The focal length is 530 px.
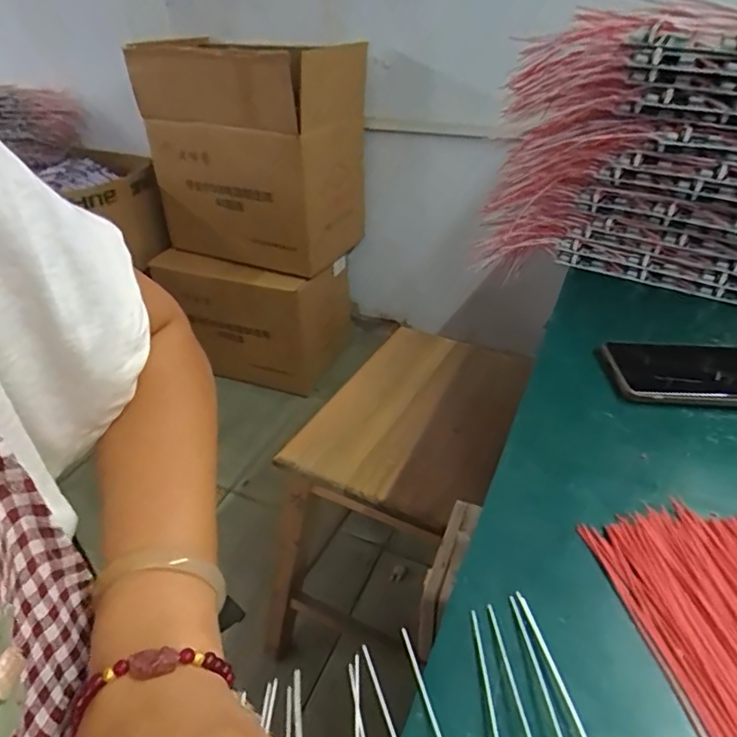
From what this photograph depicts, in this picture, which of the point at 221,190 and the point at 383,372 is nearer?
the point at 383,372

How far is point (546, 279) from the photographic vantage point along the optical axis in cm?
137.6

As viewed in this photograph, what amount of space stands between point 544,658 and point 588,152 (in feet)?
1.628

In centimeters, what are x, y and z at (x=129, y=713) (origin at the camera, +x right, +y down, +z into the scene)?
(-8.7, 12.6, 19.5)

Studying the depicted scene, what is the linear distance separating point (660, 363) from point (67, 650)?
0.630 meters

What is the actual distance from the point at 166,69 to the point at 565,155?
3.594ft

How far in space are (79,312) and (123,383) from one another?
4.3cm

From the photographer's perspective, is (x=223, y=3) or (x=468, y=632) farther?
(x=223, y=3)

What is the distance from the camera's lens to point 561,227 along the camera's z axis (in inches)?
24.55

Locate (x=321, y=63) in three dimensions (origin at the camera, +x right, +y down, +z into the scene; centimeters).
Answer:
(-10.7, -69.5, 121.4)

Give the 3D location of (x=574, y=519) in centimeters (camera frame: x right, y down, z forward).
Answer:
(12.9, 9.5, 33.3)

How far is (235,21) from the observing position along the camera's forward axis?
1472 millimetres

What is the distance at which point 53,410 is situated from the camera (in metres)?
0.270

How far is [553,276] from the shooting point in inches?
52.69

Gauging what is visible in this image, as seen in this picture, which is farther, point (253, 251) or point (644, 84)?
point (253, 251)

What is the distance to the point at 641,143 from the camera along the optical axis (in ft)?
1.687

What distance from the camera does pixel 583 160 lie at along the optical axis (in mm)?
568

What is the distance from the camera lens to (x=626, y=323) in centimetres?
62.5

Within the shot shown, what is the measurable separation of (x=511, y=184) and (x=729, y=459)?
0.425 m

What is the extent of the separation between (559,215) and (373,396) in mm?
331

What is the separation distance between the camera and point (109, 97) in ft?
5.257

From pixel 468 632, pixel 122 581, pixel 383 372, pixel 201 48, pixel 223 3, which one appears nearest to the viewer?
pixel 122 581

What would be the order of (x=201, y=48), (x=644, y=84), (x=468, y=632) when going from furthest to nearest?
(x=201, y=48) → (x=644, y=84) → (x=468, y=632)
